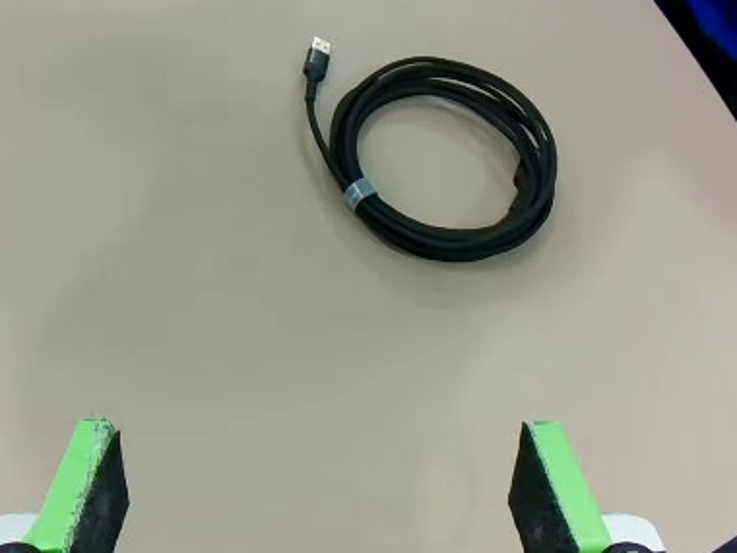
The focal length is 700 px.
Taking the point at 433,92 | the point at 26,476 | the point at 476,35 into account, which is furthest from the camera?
the point at 476,35

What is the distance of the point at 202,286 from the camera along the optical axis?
1.139 ft

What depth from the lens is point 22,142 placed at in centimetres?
35.5

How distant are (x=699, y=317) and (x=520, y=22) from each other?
255mm

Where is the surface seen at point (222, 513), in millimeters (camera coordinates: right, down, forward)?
(-64, 107, 301)

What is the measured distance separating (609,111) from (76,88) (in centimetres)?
36.9

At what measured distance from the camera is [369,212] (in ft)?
1.232

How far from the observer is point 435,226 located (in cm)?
40.1

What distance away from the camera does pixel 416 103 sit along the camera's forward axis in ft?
1.446

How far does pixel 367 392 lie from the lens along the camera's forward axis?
0.346 meters

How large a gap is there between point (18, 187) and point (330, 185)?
0.571 feet

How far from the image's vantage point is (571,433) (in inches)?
14.21

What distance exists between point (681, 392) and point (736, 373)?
0.053m

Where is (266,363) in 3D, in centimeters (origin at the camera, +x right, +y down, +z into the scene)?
(-4.9, 4.3, 33.9)

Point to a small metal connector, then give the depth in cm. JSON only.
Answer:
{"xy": [320, 47], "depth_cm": 42.3}

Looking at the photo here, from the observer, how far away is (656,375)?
0.398m

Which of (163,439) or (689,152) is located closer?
(163,439)

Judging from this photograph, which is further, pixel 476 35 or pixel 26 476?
pixel 476 35
